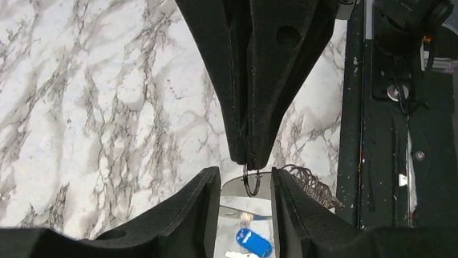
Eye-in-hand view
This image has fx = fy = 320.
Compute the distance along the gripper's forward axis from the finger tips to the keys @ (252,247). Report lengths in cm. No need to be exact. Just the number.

6

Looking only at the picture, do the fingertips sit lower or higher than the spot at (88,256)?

higher

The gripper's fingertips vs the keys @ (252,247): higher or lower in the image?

higher

